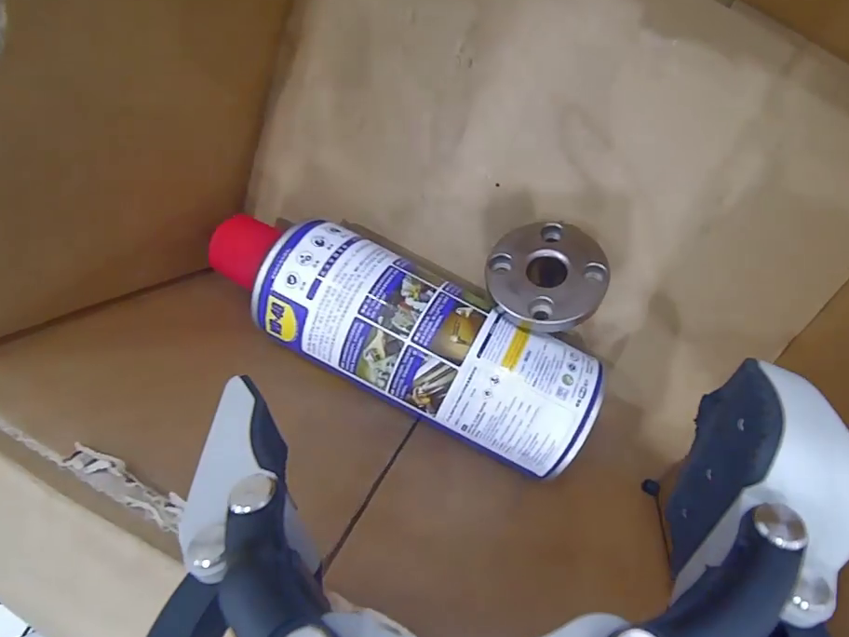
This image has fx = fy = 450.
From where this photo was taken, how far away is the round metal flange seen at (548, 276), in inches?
About 8.0 in.
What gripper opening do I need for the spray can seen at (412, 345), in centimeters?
About 5.9 cm.
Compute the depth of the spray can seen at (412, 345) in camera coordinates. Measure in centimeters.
About 18.6 cm.
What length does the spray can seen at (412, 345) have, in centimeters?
About 19.0 cm.
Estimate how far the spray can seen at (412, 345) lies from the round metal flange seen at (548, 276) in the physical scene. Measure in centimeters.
About 7.0 cm.
